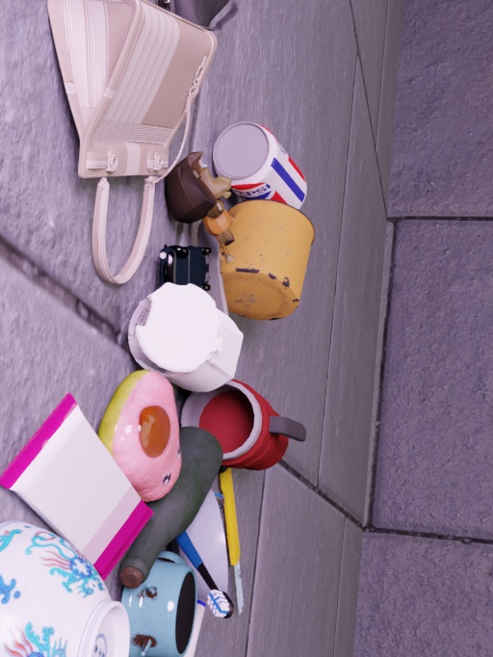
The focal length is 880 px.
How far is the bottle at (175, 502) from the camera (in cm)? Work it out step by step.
Opposite edges: (206, 430), (134, 588)
Physical size: about 14.7 cm
Size in the image = sqrt((206 - 134)^2 + (588 - 430)^2) = 174 px
Distance from the camera = focal length * physical size / size in the image = 880 * 14.7 / 174 = 74.3 cm
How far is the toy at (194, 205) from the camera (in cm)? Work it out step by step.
Opposite edges: (193, 152), (228, 261)
Physical size: about 10.2 cm
Size in the image = sqrt((228 - 193)^2 + (261 - 152)^2) = 114 px
Distance from the camera = focal length * physical size / size in the image = 880 * 10.2 / 114 = 78.7 cm
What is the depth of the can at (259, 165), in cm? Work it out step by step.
Opposite edges: (222, 130), (300, 209)
Physical size: about 12.1 cm
Size in the image = sqrt((300 - 222)^2 + (209 - 130)^2) = 111 px
Distance from the camera = focal length * physical size / size in the image = 880 * 12.1 / 111 = 95.9 cm
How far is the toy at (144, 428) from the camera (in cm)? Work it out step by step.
Opposite edges: (138, 370), (145, 502)
Physical size: about 10.4 cm
Size in the image = sqrt((145 - 138)^2 + (502 - 370)^2) = 132 px
Distance from the camera = focal length * physical size / size in the image = 880 * 10.4 / 132 = 69.3 cm
